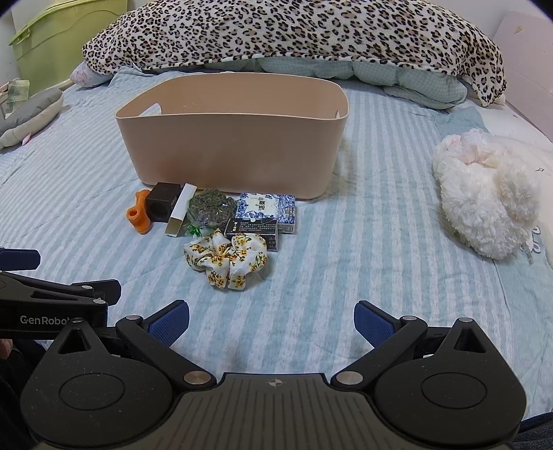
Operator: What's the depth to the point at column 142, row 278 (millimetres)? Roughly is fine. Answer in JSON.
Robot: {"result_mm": 244}
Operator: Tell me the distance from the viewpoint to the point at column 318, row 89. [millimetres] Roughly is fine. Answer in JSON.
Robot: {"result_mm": 365}
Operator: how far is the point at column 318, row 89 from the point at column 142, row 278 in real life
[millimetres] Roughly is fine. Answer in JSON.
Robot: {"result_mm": 375}
